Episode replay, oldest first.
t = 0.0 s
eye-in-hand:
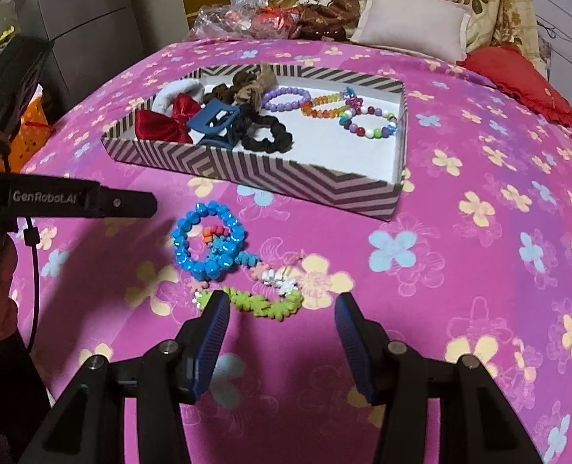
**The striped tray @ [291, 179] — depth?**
About 7.3 in from the camera.

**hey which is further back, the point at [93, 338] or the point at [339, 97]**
the point at [339, 97]

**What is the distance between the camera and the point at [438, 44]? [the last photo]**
It's roughly 22.2 in from the lens.

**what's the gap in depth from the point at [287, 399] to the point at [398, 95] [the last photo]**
6.8 in more distance.

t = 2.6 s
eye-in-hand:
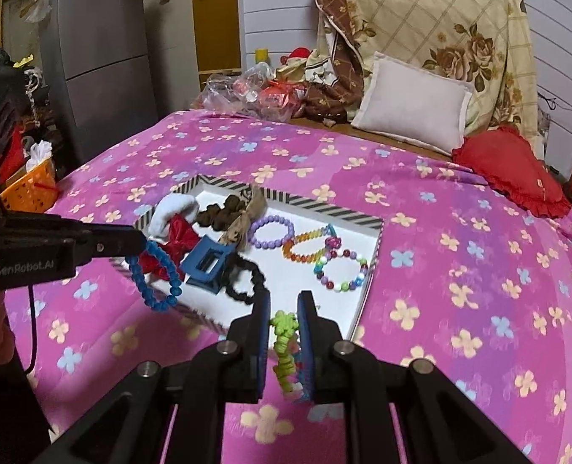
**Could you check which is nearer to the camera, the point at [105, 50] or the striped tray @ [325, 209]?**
The striped tray @ [325, 209], by the look of it.

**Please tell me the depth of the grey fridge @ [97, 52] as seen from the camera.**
The grey fridge @ [97, 52] sits about 31.8 in away.

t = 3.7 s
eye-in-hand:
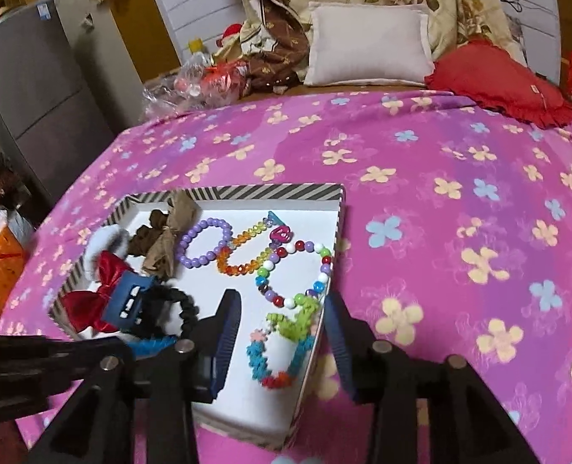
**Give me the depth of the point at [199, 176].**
The depth is 15.2 in.

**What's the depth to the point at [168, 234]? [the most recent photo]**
It's roughly 10.5 in from the lens.

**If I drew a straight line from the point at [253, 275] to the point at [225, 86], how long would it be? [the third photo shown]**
It comes to 30.3 in.

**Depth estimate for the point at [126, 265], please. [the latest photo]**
That's 11.0 in.

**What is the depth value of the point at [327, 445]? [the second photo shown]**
Looks like 6.6 in.

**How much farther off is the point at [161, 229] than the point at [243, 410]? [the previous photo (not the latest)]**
Just about 5.9 in.

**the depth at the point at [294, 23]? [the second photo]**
The depth is 36.3 in.

